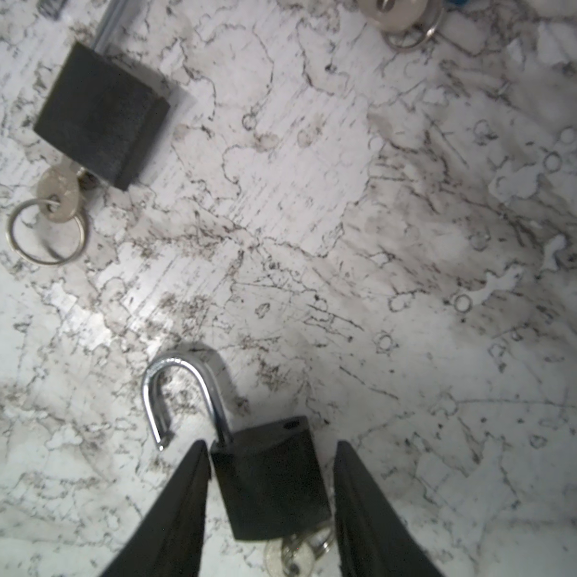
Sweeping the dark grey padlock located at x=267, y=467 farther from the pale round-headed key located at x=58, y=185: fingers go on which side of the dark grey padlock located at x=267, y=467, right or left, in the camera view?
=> left
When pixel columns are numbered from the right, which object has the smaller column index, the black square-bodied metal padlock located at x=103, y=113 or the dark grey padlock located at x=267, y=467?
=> the dark grey padlock
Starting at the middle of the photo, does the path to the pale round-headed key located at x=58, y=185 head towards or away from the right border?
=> away from
